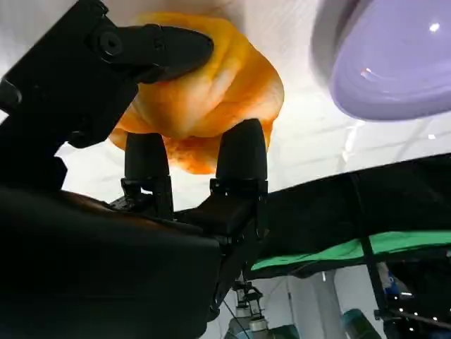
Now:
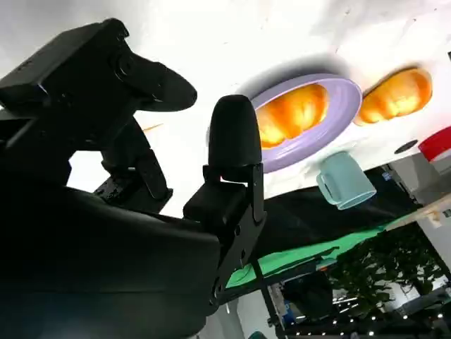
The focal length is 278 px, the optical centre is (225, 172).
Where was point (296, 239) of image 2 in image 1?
[428, 220]
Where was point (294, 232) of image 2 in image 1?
[425, 209]
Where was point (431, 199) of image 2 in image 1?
out of view
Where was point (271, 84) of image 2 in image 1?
out of view
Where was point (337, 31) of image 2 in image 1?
out of view
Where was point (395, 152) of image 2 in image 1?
out of view
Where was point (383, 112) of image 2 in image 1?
out of view
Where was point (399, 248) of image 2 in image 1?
out of view
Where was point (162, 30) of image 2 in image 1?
out of view
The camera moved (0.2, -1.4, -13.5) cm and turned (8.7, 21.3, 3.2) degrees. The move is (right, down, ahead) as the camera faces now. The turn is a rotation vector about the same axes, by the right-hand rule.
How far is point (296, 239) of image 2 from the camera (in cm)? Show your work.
In image 1: (428, 220)
Lens distortion: small
Corrected for the turn = (428, 220) rotated by (-8.7, -21.3, -3.2) degrees = (305, 246)
Parallax in x = 305 - 296 = 9 px, too small to triangulate
Estimated depth ≈ 102.6 cm
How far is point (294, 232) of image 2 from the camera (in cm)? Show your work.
In image 1: (425, 209)
Lens distortion: small
Corrected for the turn = (425, 209) rotated by (-8.7, -21.3, -3.2) degrees = (302, 236)
Parallax in x = 302 - 294 = 8 px, too small to triangulate
Estimated depth ≈ 103.6 cm
